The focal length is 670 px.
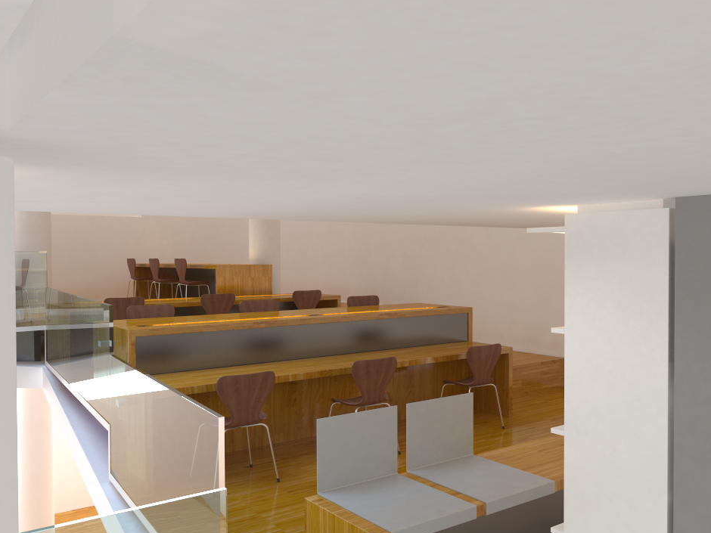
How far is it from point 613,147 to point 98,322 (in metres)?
4.22

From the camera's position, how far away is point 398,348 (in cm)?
573

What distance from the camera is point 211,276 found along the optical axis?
1003cm

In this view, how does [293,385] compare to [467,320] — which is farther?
[467,320]

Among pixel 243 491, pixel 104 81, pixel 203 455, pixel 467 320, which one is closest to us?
pixel 104 81

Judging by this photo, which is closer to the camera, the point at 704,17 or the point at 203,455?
the point at 704,17

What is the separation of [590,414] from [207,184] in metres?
1.36

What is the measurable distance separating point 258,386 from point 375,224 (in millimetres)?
5900

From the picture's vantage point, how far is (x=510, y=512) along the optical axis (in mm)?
3676

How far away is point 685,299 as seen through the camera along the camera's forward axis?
1.83 meters

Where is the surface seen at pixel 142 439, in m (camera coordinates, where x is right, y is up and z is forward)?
(-1.15, -0.93, 3.61)

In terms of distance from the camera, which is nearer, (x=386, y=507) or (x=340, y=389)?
(x=386, y=507)

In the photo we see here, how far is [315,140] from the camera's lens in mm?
931

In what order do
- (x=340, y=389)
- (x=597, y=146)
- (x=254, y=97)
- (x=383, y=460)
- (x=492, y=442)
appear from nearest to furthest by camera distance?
1. (x=254, y=97)
2. (x=597, y=146)
3. (x=383, y=460)
4. (x=492, y=442)
5. (x=340, y=389)

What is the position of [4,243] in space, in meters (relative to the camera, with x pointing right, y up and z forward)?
(-0.47, 0.03, 0.89)

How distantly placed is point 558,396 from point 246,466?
3.50 meters

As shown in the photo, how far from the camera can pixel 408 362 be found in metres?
5.10

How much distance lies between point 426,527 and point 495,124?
7.20 ft

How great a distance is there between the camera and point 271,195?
1.76m

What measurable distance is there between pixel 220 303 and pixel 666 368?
5627mm

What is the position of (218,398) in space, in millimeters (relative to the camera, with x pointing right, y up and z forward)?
(-960, -931, 4712)

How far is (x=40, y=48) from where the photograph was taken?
690 millimetres

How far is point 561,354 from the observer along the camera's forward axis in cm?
714
